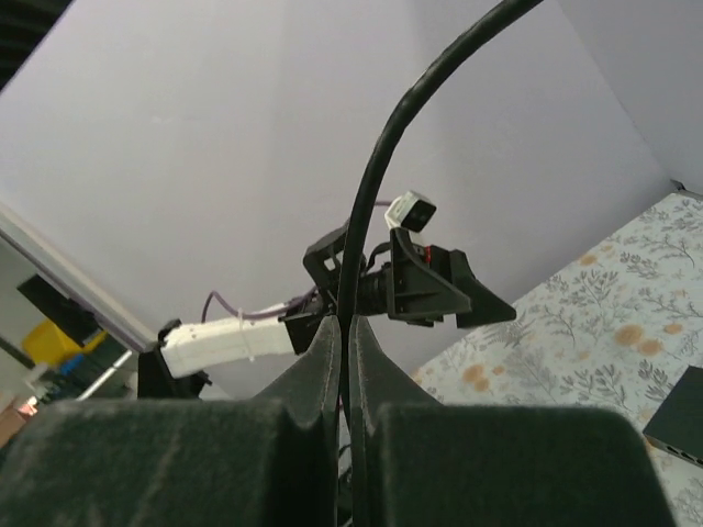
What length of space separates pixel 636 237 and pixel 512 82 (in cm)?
35.1

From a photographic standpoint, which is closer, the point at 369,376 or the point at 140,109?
the point at 369,376

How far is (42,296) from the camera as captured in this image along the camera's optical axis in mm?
2989

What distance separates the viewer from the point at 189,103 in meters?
0.74

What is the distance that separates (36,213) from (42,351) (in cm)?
300.8

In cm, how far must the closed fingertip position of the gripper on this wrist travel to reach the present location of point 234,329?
44.9

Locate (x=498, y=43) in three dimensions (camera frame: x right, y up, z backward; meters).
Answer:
(0.254, 0.391, -0.744)

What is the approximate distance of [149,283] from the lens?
0.86m

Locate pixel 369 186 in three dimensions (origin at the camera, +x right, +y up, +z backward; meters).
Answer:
(0.005, 0.025, -0.134)

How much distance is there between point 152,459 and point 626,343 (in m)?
0.70

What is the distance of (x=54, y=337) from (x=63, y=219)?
291.6 cm

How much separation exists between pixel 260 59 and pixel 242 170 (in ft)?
0.62

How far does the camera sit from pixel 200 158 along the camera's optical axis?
2.545 ft

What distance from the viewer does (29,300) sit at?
3023mm

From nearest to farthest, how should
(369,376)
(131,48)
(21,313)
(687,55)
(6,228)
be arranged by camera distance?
1. (369,376)
2. (687,55)
3. (131,48)
4. (6,228)
5. (21,313)

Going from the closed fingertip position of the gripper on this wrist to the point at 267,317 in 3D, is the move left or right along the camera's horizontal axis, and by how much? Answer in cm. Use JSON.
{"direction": "left", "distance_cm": 11.1}

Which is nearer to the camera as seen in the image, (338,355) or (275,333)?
(338,355)

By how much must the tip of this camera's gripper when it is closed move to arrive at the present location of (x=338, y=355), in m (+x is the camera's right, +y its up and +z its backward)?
(-0.002, -0.002, 0.043)

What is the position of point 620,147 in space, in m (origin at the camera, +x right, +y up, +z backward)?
(0.502, 0.226, -0.799)

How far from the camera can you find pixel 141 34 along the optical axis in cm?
70.4

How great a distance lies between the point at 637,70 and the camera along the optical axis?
66.8 centimetres

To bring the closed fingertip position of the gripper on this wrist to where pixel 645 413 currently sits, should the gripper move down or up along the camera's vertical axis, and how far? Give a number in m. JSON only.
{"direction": "down", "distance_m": 0.154}

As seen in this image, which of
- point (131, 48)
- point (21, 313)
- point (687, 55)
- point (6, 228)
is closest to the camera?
point (687, 55)

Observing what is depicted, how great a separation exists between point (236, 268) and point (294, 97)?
0.34 meters

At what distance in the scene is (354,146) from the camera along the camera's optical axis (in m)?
0.79

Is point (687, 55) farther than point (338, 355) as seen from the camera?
Yes

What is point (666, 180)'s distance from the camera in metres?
0.82
